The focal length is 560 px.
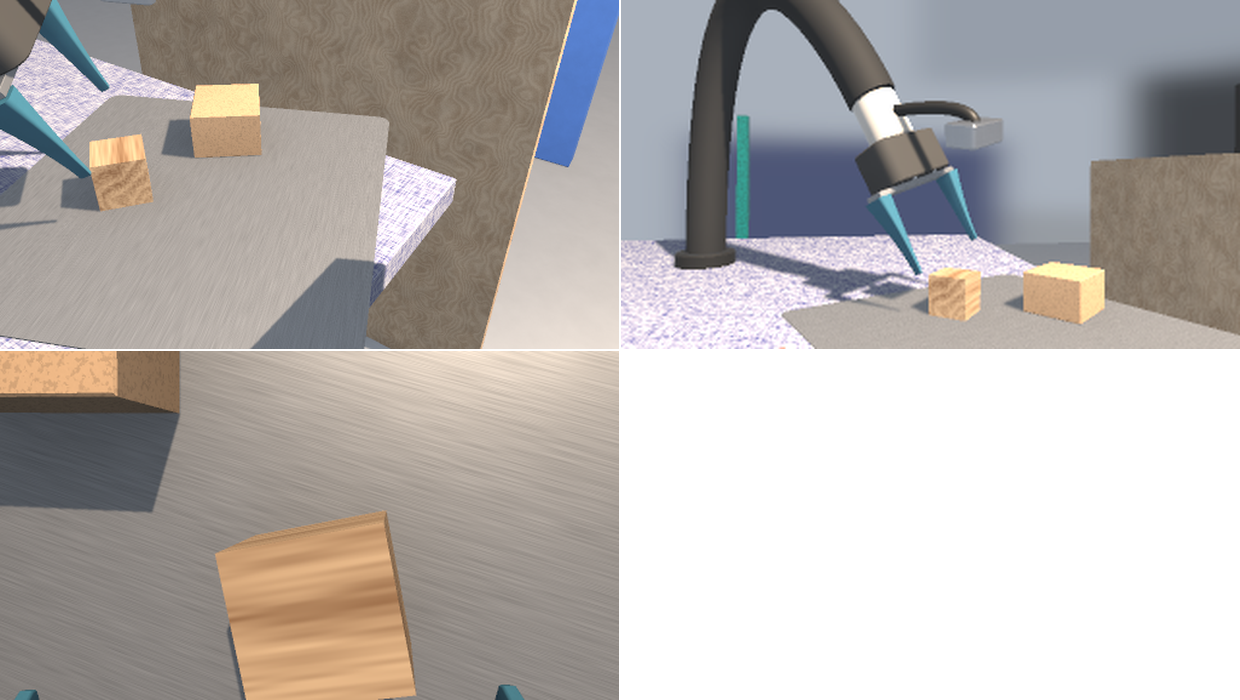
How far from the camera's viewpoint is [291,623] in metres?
0.14

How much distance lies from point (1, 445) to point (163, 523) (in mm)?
66

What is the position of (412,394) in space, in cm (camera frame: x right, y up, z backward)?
(3.1, 3.9, -16.9)

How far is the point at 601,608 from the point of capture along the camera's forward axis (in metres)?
0.17

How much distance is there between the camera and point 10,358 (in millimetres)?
141

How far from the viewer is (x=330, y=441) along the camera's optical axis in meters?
0.17

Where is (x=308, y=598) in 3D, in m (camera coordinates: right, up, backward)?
(0.000, -0.018, -0.136)

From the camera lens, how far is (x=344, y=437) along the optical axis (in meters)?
0.17

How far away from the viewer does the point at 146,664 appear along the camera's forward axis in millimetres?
190

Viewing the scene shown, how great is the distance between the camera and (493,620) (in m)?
0.17

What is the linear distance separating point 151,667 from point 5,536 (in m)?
0.07

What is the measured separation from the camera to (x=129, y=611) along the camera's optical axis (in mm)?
190

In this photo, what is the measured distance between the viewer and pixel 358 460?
17.3 cm

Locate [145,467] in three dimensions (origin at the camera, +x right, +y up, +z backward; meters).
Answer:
(-0.055, 0.019, -0.184)
